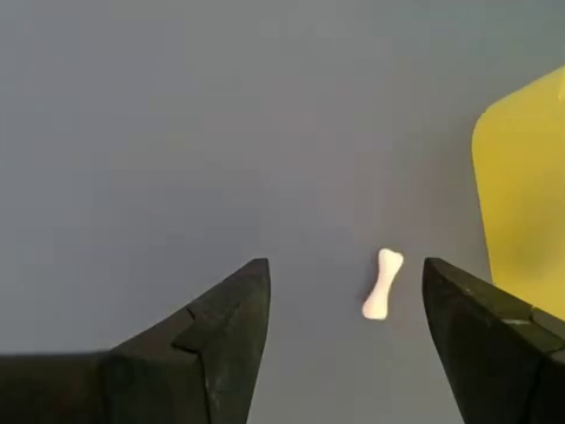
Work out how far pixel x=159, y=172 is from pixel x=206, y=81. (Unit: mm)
Around 33mm.
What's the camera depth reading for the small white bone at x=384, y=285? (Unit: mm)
The small white bone at x=384, y=285 sits about 135mm away.
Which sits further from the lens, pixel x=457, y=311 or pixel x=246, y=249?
Pixel x=246, y=249.
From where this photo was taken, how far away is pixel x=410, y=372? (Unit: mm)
That's 141mm.
